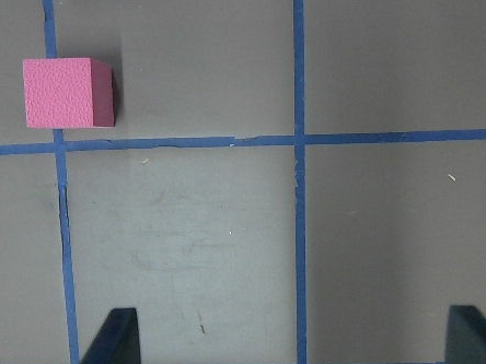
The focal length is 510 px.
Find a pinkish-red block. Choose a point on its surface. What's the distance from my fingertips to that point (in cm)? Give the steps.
Where the fingertips would meet: at (292, 315), depth ≈ 15.9 cm
Pinkish-red block: at (67, 90), depth ≈ 44.4 cm
Forward = object depth - fingertip depth = 44.4 - 15.9 = 28.5 cm
Right of the fingertips ≈ -17.4 cm
Down from the fingertips ≈ -12.7 cm
Distance = √(forward² + right² + down²) = √(28.5² + (-17.4)² + (-12.7)²) = 35.7 cm
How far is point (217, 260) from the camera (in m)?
0.521
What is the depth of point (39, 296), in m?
0.534
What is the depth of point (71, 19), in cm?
49.2
